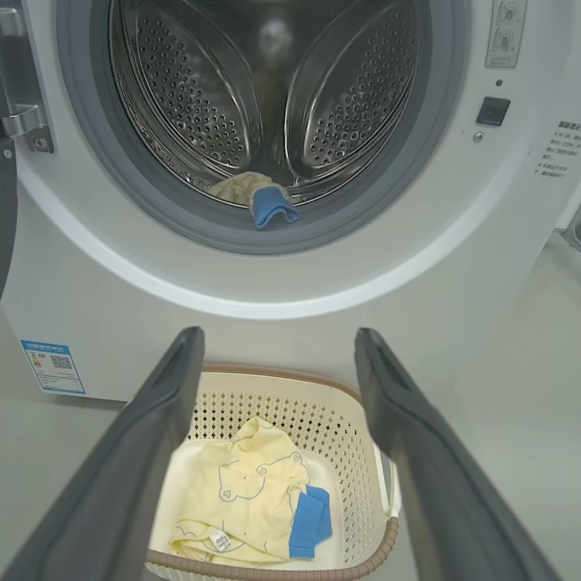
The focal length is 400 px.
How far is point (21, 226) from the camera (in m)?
0.398
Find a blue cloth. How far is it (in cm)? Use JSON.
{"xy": [273, 204], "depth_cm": 42.3}
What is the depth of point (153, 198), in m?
0.392
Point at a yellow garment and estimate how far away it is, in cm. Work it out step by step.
Location: (251, 478)
Edge pixels: (191, 479), (296, 506)
Apparent span = √((296 - 191)² + (506 - 479)²) = 108 px
Actual span ≈ 13.3 cm
Depth = focal length · actual span / apparent span = 400 · 13.3 / 108 = 49.3 cm
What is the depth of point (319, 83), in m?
0.369
